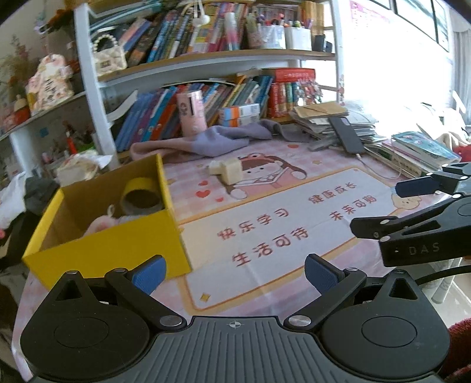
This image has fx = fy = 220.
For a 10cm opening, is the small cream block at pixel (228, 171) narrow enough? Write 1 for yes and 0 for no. 1
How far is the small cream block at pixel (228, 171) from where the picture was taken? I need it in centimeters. Estimated at 48.7cm.
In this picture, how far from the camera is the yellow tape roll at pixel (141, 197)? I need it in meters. The depth is 0.431m.
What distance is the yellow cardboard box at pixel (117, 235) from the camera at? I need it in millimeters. The depth is 230mm.
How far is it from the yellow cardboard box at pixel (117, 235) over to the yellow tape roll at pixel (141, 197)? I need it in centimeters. Around 21.6cm, point to point.
